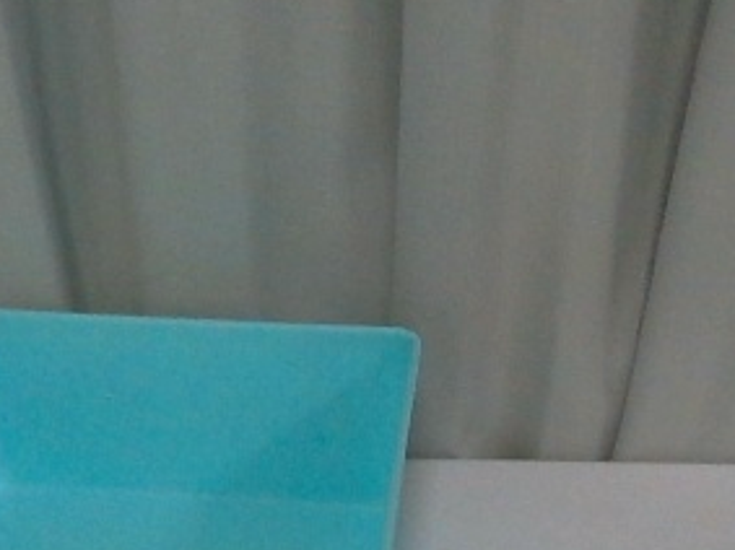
Please report the distance between the lens and point (541, 434). About 57.2 centimetres
Give the depth of point (128, 211) relative to the camera. About 51.8 centimetres
distance point (351, 265) and point (63, 335) About 14.5 centimetres
Distance of point (63, 335) from the lens? About 50.5 centimetres
I want to know how far point (533, 118) is from the camera. About 48.8 centimetres
need distance point (302, 211) to point (29, 546) About 21.3 centimetres
What's the distance to point (351, 265) from the camera position? About 52.8 centimetres
Say the depth of point (29, 546). About 50.2 centimetres
